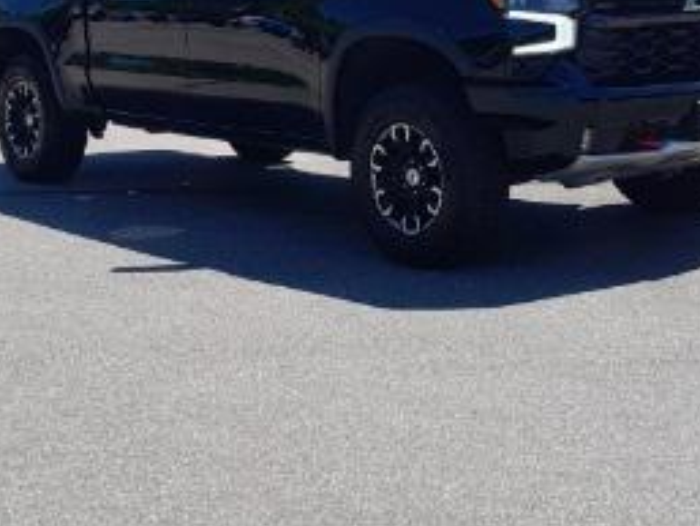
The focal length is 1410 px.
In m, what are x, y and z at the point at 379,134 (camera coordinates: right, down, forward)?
(0.15, -0.63, 6.85)

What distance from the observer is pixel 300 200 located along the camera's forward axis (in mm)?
8910

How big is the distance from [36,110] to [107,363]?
438 cm

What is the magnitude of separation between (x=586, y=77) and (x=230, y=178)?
397 cm

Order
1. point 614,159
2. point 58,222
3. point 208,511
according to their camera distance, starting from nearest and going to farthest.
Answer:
point 208,511
point 614,159
point 58,222

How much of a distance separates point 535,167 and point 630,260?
0.84 m

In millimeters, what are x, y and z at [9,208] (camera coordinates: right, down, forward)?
(-2092, -344, 8758)

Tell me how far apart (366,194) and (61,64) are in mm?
3099

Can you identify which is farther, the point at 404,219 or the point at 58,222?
the point at 58,222

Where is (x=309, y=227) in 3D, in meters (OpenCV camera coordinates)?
(-0.23, -0.21, 8.01)

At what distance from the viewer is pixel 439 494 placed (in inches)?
165

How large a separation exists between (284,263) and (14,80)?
342cm

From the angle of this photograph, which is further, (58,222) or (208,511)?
(58,222)

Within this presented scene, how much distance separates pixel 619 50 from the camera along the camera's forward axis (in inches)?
253

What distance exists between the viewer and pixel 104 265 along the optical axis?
7.16 metres

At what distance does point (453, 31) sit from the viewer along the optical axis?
646 centimetres

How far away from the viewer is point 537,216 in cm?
816

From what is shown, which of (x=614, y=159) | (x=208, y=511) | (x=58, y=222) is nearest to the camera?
(x=208, y=511)

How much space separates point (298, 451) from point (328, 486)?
0.31 meters

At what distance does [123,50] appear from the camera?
864 centimetres

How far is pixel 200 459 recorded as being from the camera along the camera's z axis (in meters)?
4.52

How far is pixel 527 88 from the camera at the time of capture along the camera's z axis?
20.7 ft
